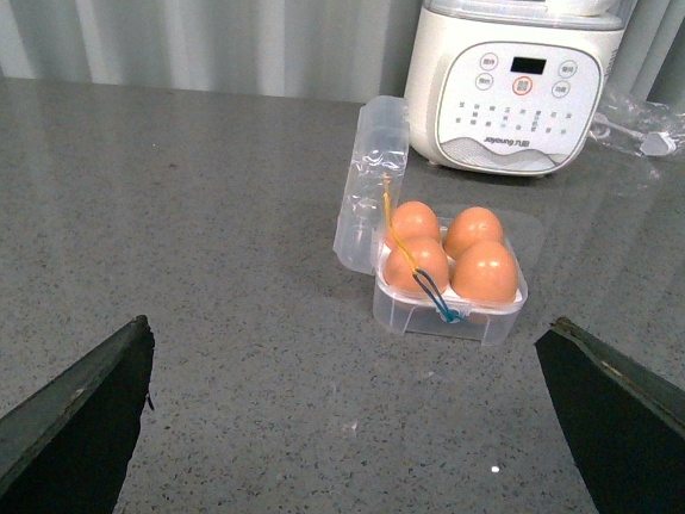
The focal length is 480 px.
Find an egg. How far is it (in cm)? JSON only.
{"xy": [485, 274], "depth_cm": 30.6}
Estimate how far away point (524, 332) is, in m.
0.339
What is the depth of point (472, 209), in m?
0.357
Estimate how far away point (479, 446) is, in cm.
26.0
